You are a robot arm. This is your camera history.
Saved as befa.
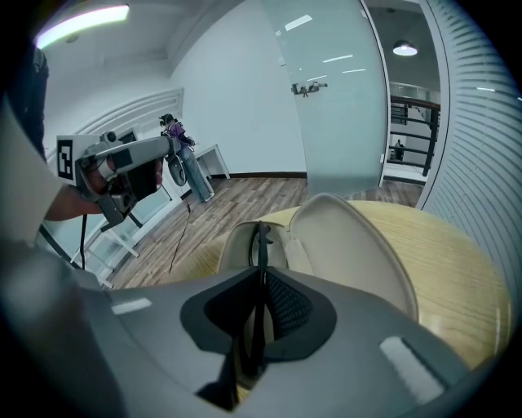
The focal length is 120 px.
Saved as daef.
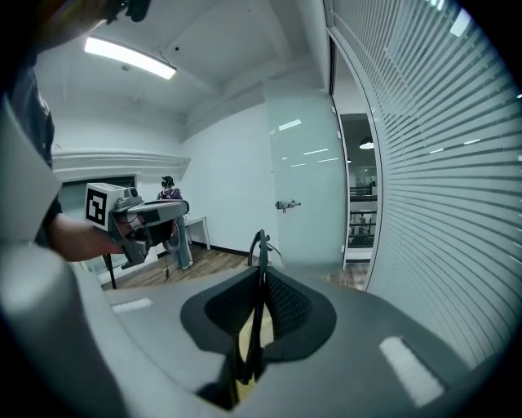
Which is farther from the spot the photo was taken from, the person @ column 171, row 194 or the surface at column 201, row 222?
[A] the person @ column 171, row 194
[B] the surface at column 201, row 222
[B] the surface at column 201, row 222
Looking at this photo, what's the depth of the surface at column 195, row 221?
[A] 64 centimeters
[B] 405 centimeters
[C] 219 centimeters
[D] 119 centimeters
[C] 219 centimeters
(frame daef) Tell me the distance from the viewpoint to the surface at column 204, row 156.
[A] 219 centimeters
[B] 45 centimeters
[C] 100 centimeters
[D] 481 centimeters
[A] 219 centimeters
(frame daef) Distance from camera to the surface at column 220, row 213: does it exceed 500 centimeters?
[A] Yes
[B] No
[B] No
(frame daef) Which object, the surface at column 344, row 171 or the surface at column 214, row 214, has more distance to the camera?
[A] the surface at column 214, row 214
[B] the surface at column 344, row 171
[A] the surface at column 214, row 214
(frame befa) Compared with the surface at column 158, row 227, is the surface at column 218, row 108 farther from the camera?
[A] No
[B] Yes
[A] No
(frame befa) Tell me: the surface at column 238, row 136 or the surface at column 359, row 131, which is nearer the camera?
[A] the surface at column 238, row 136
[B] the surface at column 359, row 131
[B] the surface at column 359, row 131
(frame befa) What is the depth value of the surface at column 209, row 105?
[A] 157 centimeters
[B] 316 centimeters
[A] 157 centimeters
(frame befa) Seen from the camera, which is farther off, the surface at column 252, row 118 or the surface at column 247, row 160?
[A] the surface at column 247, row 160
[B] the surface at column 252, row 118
[A] the surface at column 247, row 160
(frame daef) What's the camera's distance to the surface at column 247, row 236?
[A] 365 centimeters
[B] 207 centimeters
[B] 207 centimeters
